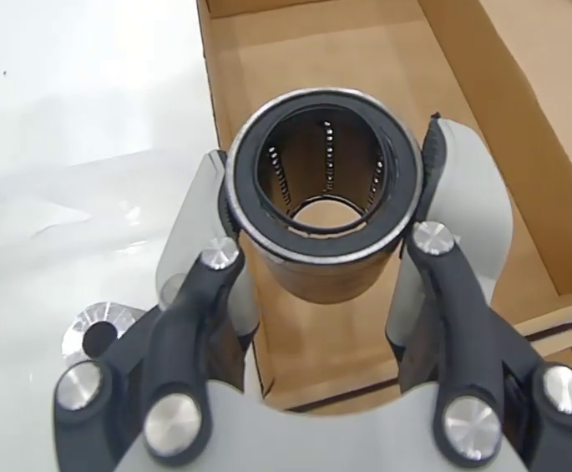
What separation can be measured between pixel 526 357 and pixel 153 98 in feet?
1.07

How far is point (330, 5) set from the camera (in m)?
0.34

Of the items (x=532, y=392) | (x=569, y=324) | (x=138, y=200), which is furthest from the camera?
(x=138, y=200)

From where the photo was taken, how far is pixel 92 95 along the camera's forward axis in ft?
1.09

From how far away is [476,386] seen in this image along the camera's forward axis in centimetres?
6.5

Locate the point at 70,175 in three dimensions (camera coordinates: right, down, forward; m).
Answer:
(-0.161, -0.046, 0.313)

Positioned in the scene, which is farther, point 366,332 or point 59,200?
point 366,332

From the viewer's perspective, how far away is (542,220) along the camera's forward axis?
0.26 meters

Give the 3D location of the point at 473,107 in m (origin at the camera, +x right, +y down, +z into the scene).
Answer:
(0.152, -0.103, 0.301)

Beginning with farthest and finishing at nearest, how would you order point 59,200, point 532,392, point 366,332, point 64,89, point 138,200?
point 64,89
point 138,200
point 366,332
point 59,200
point 532,392

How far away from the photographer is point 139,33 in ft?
1.14

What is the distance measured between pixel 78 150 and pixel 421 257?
307 millimetres

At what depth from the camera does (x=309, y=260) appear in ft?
0.33

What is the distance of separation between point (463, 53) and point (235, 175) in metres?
0.28

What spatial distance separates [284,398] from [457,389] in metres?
0.15

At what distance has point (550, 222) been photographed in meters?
0.25

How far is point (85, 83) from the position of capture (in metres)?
0.33

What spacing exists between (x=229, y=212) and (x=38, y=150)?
0.920 feet

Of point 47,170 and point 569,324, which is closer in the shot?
point 569,324

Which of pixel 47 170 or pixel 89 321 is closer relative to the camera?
pixel 89 321

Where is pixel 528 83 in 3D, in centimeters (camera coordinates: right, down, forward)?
(16.2, -10.0, 23.6)

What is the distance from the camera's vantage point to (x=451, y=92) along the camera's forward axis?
0.31 metres

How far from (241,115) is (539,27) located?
0.26m
